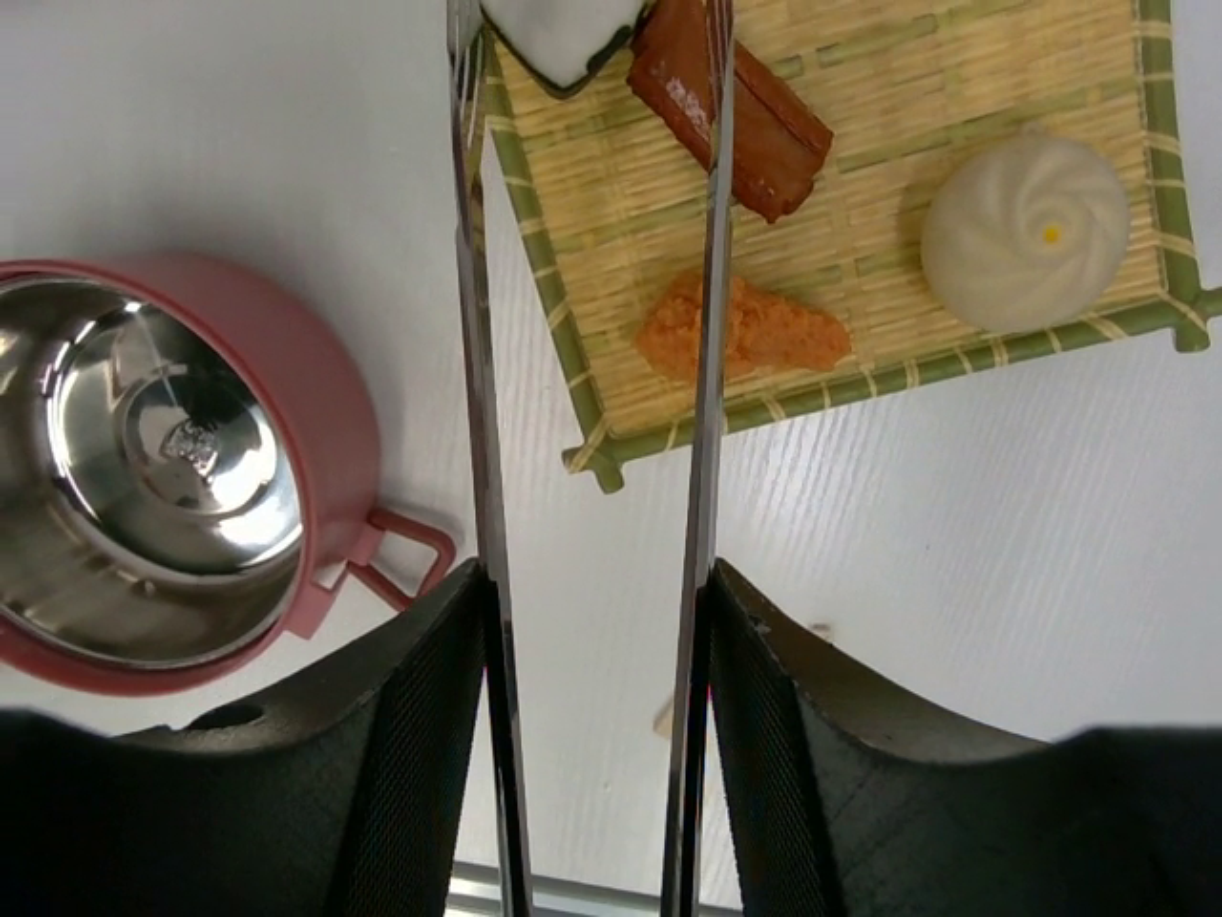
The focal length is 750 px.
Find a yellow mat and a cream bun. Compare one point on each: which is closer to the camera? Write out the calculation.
Yellow mat: pixel (898, 96), depth ≈ 24.0 cm
Cream bun: pixel (1026, 230), depth ≈ 21.4 cm
Comparison: 21.4 < 24.0
Closer to the camera: cream bun
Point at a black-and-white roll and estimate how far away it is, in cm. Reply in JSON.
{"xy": [564, 35], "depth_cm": 21.6}
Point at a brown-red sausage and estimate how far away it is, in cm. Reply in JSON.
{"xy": [764, 134], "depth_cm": 23.2}
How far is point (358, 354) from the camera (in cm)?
27.9
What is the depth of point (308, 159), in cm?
25.8
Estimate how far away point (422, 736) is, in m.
0.092
